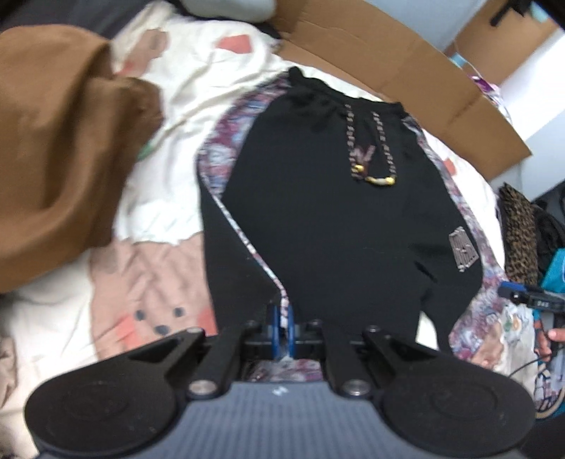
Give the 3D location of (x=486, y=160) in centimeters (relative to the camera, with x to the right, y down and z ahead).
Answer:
(61.8, -26.5, 58.0)

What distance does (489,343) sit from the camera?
385 millimetres

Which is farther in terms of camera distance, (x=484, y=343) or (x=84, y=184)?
(x=484, y=343)

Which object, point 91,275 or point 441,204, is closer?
point 91,275

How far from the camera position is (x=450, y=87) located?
485 mm

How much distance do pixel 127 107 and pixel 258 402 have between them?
1.034 ft

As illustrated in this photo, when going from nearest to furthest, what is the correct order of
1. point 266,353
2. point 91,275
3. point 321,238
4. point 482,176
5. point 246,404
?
1. point 246,404
2. point 266,353
3. point 91,275
4. point 321,238
5. point 482,176

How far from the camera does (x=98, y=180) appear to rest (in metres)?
0.207

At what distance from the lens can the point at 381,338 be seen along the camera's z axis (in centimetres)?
8.5

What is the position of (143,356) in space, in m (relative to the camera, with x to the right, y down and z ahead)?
(-0.046, 0.036, 0.074)

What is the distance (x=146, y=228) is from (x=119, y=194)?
0.170 feet

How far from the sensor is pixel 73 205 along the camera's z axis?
7.11 inches

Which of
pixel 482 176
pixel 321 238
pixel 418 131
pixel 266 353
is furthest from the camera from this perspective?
pixel 482 176

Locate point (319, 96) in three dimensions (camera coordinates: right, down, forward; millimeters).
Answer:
(69, -276, 416)

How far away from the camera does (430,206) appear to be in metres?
0.439

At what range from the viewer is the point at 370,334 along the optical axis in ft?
0.288

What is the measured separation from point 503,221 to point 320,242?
0.628 metres

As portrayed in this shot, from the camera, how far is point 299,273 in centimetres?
30.1

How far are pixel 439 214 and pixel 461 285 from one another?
143 millimetres

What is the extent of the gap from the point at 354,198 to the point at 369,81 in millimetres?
478

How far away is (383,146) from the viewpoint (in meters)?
0.432

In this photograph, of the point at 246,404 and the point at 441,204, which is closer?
the point at 246,404

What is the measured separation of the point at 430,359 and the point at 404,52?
0.734 metres
